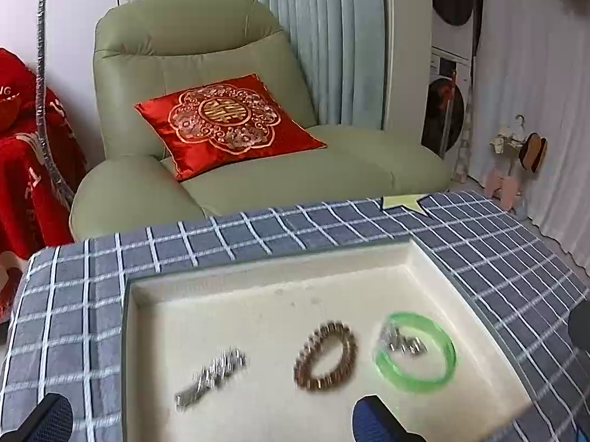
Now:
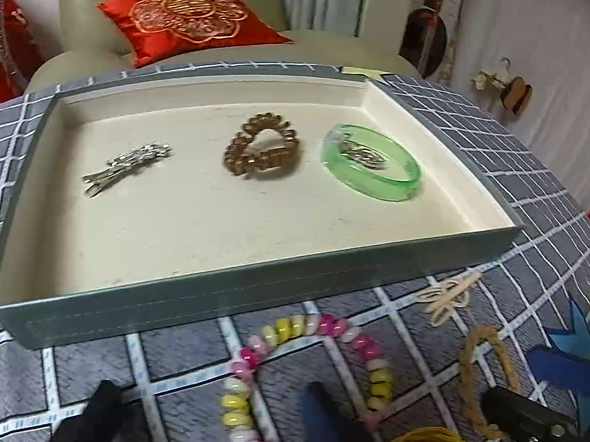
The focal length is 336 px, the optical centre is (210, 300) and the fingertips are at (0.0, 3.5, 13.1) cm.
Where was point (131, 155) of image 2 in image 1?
[214, 370]
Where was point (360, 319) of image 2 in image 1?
out of view
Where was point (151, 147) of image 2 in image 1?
[229, 358]
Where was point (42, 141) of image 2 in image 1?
[128, 346]
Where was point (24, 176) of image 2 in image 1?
[124, 397]
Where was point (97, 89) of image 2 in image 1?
[167, 275]
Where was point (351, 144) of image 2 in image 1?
[399, 337]
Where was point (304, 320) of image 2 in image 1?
out of view
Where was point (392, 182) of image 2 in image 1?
[431, 382]
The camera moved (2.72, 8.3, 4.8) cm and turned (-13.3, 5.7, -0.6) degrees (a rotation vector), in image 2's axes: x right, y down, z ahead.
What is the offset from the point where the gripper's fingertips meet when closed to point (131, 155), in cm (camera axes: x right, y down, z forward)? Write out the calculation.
Match in image 1: (214, 370)
Lens distortion: too large to triangulate
Estimated depth ~ 19.1 cm
Right of the camera ~ -4.9 cm
Down from the camera ~ -9.0 cm
From the fingertips = (right, down, depth) - fingertips = (-4.9, -9.0, 19.1) - (0.0, 3.5, 13.1) = (-4.9, -12.5, 6.0) cm
Between the fingers? no
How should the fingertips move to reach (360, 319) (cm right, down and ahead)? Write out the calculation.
Match in image 1: out of view, so can't triangulate
Estimated depth ~ 14.2 cm
Right of the camera ~ 6.8 cm
Down from the camera ~ 0.9 cm
From the fingertips = (right, down, depth) - fingertips = (6.8, 0.9, 14.2) - (0.0, 3.5, 13.1) = (6.8, -2.6, 1.1) cm
Between the fingers? no
